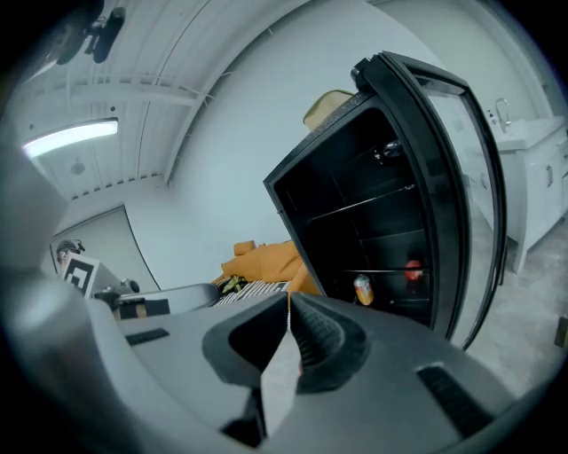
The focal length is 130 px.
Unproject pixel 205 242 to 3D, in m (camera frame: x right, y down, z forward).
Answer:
(-1.374, 0.261, 1.986)

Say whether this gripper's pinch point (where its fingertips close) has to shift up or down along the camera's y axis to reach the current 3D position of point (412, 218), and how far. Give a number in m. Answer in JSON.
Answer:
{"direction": "up", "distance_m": 0.082}

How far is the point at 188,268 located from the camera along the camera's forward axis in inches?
80.63

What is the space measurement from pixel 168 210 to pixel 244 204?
1943mm

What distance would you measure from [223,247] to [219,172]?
3.368 ft

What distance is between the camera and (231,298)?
1.245 m

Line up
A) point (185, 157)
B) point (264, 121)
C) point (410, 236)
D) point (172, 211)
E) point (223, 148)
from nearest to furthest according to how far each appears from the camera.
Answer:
point (410, 236)
point (264, 121)
point (223, 148)
point (185, 157)
point (172, 211)

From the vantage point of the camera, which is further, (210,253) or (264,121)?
(210,253)

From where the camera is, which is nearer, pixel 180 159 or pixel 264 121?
pixel 264 121

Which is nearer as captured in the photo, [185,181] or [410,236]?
[410,236]

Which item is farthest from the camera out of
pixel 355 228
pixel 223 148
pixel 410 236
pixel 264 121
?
pixel 223 148

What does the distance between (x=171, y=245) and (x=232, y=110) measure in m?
2.347

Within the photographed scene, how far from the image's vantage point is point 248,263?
4.482 ft

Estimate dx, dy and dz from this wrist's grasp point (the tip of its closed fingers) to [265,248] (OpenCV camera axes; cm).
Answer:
(-21.7, 16.1, 117.0)

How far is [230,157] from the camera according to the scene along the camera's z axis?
1.296m

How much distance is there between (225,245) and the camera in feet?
5.722

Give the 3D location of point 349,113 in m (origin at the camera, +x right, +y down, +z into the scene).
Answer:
(0.094, -0.177, 0.159)

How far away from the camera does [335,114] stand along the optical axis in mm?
174

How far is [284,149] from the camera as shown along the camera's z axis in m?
1.025

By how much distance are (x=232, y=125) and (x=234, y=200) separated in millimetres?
836

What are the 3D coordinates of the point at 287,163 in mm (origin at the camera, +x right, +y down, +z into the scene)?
(-4, -148, 295)

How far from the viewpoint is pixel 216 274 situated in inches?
83.66

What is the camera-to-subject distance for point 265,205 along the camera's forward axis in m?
1.271

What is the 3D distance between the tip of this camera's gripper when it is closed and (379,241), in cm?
54.5

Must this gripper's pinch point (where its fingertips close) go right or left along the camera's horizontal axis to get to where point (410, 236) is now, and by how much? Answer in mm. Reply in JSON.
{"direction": "right", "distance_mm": 461}

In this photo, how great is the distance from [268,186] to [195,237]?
7.780 ft

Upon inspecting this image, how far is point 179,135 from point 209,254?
1936mm
